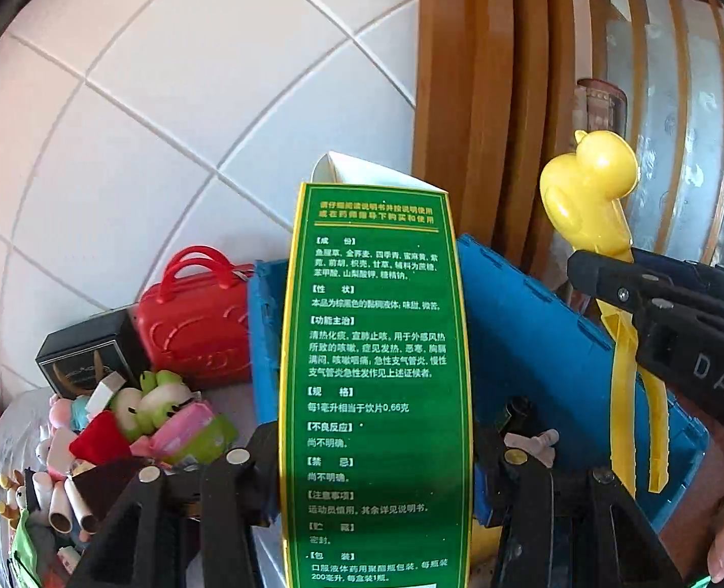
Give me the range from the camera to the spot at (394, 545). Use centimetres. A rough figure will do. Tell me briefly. Measured from the camera, the spot at (394, 545) is 7 cm away.
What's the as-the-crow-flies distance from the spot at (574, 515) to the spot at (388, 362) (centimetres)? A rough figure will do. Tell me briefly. The spot at (574, 515) and the spot at (388, 362) are 7 cm apart.
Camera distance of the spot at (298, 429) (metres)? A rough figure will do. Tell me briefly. The depth of the spot at (298, 429) is 0.08 m.
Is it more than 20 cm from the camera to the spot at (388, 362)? no
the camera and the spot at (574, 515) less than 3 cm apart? no
